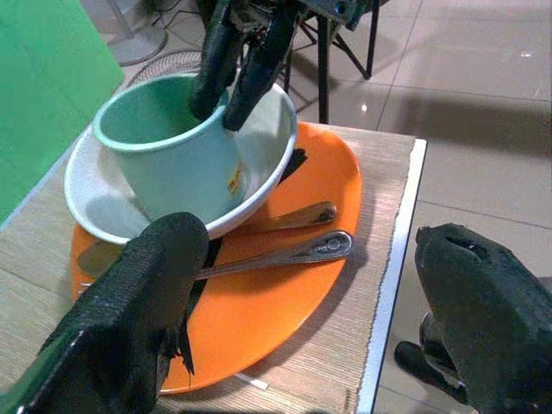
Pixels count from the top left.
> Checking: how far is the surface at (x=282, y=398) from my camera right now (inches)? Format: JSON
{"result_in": 8}
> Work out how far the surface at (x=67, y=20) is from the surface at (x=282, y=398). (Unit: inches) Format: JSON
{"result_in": 15}
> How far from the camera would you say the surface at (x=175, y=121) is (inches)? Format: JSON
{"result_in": 10}
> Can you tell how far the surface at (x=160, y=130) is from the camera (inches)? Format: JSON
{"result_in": 10}
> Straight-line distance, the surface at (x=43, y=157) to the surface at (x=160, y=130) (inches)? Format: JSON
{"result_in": 7}
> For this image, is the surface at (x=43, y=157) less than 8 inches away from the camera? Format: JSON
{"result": false}
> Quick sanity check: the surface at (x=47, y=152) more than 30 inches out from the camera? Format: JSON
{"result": false}
